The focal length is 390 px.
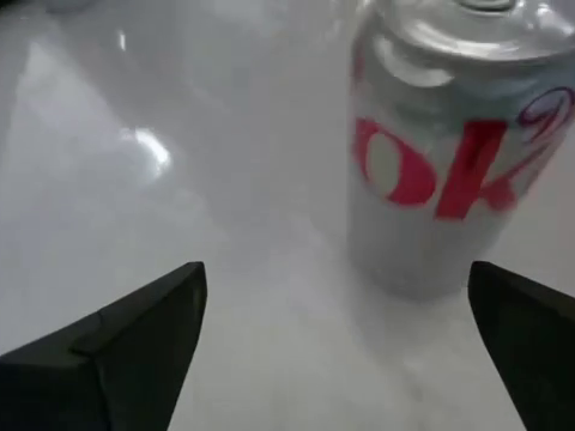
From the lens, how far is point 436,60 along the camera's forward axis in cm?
9.4

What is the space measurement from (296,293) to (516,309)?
0.389ft

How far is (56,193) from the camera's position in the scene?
0.250m

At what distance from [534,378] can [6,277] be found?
0.822ft

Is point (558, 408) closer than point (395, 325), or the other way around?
point (558, 408)

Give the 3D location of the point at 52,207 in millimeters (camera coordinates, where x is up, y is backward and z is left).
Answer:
(5, -244, 144)

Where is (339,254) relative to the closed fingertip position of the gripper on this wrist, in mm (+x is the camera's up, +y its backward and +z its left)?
(-1, -91, -11)

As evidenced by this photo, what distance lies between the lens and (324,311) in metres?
0.184

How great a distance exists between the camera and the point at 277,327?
18.3cm

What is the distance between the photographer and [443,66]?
9.4cm

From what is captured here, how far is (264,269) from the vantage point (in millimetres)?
201

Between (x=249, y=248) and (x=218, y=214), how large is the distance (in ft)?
0.098

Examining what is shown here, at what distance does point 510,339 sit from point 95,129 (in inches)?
11.09

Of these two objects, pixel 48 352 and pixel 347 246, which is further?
pixel 347 246

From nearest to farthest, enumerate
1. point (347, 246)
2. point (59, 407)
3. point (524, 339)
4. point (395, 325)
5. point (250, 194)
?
point (59, 407) < point (524, 339) < point (395, 325) < point (347, 246) < point (250, 194)

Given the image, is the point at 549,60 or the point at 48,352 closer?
the point at 48,352

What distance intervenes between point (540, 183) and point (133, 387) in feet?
0.723

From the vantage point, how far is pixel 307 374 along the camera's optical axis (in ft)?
0.558

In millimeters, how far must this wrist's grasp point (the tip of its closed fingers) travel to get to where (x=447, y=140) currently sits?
48

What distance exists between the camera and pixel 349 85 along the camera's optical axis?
269mm

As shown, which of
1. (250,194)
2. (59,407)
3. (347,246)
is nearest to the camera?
(59,407)

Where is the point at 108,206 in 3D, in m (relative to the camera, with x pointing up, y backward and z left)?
(0.005, -0.238, 0.107)

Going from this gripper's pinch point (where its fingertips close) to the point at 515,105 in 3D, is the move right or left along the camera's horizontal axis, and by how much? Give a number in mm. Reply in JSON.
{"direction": "right", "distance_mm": 41}

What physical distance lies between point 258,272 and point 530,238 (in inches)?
5.49

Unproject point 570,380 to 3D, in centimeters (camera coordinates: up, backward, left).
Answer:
(-3.1, -6.9, -5.3)

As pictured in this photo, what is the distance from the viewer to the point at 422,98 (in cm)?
9.9

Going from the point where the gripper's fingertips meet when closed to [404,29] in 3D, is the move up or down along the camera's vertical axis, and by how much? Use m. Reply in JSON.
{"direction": "up", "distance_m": 0.066}
